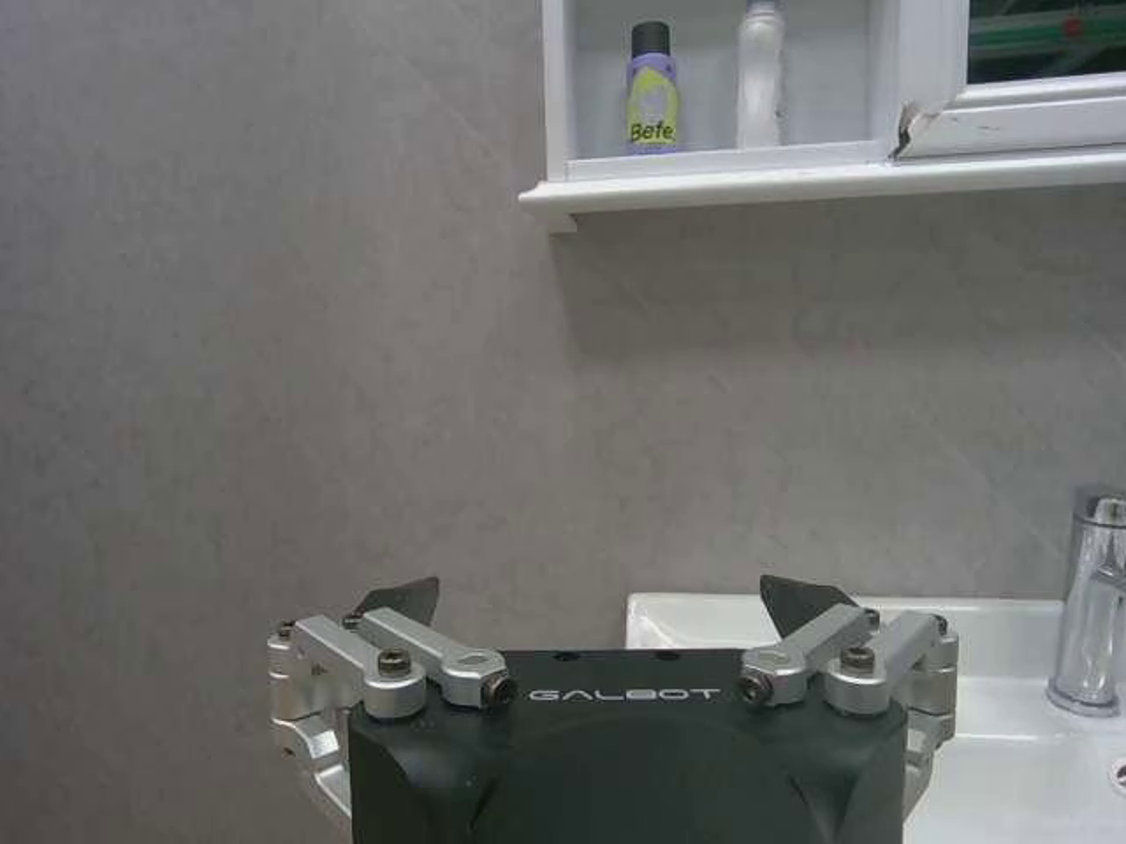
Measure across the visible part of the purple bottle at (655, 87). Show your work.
Actual span ≈ 4.1 cm
Endpoints: (628, 87), (676, 87)
Apparent span = 676 - 628 = 48 px
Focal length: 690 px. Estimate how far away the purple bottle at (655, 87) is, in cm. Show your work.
Depth = focal length * actual span / apparent span = 690 * 4.1 / 48 = 58.9 cm
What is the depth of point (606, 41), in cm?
65.6
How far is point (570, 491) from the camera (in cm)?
70.9
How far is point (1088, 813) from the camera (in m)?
0.54
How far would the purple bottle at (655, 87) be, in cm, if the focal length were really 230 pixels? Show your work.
Depth = focal length * actual span / apparent span = 230 * 4.1 / 48 = 19.6 cm
